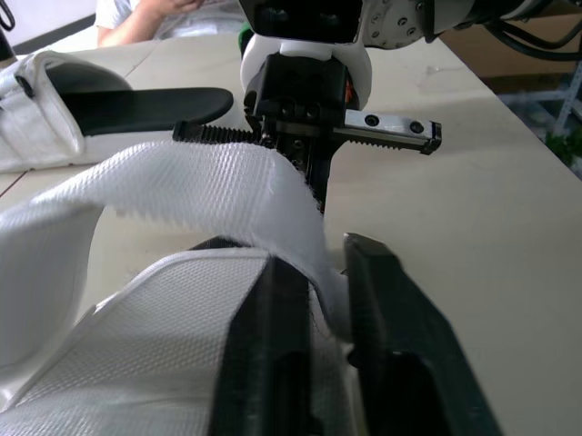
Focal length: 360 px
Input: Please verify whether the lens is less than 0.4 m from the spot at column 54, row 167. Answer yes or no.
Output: Yes
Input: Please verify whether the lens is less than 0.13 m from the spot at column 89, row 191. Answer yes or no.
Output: Yes
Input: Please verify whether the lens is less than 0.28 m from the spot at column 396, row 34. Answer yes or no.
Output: Yes
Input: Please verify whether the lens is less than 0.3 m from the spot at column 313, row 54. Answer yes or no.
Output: Yes
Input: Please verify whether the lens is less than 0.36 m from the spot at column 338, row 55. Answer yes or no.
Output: Yes
